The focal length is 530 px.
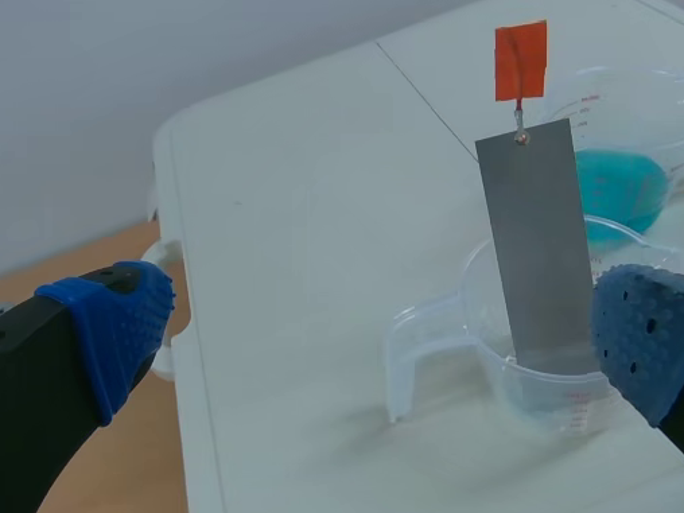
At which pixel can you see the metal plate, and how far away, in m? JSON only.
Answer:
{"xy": [545, 245], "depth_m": 0.263}

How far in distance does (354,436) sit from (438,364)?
6.7 centimetres

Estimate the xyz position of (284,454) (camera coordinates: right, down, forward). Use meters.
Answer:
(-0.032, 0.112, 0.296)

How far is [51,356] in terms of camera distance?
0.078 meters

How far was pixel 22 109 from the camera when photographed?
67.3 cm

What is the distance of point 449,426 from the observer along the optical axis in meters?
0.292

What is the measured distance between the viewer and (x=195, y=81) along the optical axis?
724 mm

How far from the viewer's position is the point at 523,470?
0.269 m

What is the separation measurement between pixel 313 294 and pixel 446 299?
9.3cm

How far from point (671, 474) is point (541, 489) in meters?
0.061

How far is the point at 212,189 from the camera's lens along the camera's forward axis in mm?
477

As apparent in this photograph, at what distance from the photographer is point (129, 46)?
66.8 cm

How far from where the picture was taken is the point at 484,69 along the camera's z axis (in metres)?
0.519

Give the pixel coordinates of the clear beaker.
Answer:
[492,326]

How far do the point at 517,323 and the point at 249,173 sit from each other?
0.957 ft

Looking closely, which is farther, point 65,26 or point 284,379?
point 65,26

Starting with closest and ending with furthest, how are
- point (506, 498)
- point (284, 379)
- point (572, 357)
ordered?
point (506, 498) < point (572, 357) < point (284, 379)

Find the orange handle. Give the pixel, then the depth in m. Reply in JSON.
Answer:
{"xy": [521, 59], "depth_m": 0.227}

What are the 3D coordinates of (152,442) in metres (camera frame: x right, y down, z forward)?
(-0.207, 0.204, 0.569)
